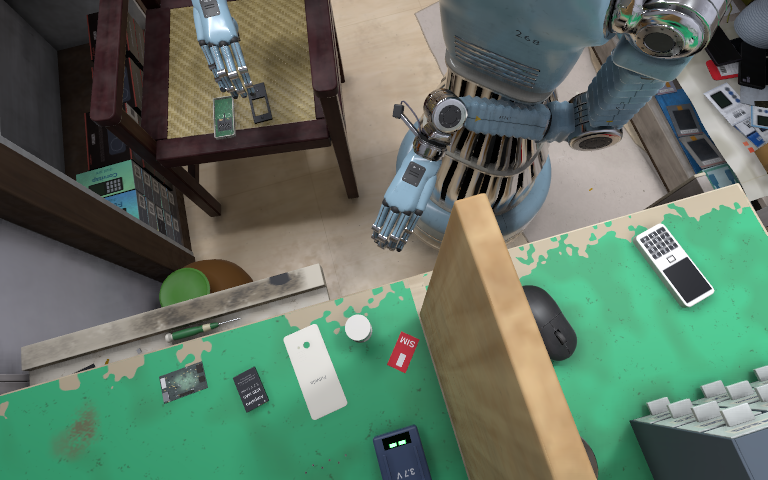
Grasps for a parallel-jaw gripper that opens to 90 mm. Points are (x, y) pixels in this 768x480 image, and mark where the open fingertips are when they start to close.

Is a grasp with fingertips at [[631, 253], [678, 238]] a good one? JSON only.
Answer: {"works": true}

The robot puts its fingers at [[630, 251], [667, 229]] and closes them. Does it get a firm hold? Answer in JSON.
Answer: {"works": false, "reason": "off_balance"}

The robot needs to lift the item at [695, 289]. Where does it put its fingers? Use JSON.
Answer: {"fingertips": [[649, 277], [690, 254]]}

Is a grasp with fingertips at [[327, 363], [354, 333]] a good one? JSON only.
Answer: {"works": false, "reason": "finger_hits_object"}

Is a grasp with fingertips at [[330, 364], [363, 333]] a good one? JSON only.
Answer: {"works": false, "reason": "finger_hits_object"}

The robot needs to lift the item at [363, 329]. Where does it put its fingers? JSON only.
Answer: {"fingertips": [[345, 343], [374, 316]]}

